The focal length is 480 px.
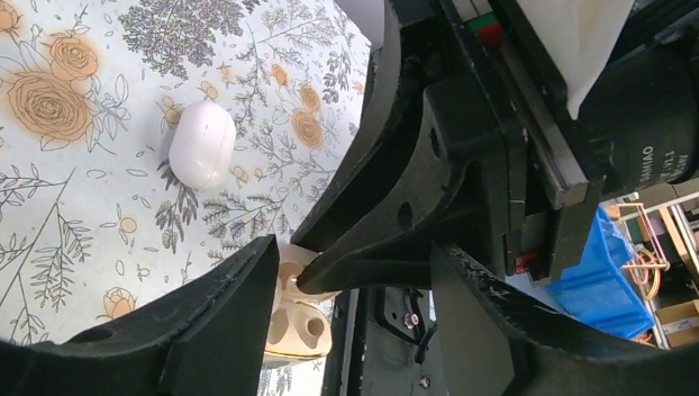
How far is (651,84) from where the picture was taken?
121 mm

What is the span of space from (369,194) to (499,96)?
82 millimetres

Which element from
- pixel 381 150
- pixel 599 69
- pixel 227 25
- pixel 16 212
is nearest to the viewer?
pixel 599 69

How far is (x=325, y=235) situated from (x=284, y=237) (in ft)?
0.59

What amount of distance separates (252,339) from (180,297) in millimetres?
20

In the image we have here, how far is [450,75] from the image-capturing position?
134 millimetres

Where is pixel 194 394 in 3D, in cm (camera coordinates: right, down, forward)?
(-2.2, 2.8, 7.0)

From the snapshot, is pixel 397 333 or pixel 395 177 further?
pixel 397 333

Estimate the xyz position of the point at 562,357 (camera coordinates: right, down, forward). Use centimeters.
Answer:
(2.4, 1.8, 5.4)

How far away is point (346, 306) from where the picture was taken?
0.40 m

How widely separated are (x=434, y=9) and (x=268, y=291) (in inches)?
3.27

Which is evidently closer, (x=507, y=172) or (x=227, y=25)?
(x=507, y=172)

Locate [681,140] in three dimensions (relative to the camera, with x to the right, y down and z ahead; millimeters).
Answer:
(87, -15, 124)

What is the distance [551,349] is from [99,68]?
0.31m

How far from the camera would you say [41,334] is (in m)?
0.22

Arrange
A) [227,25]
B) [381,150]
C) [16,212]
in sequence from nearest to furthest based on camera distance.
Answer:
[381,150]
[16,212]
[227,25]

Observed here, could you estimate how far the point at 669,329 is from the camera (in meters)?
3.40

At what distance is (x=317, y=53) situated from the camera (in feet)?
1.68

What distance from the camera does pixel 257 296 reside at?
0.11 m

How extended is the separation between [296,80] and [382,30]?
24.0cm

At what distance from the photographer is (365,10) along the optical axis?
2.047 feet

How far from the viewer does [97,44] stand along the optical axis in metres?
0.30

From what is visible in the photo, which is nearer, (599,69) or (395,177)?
(599,69)
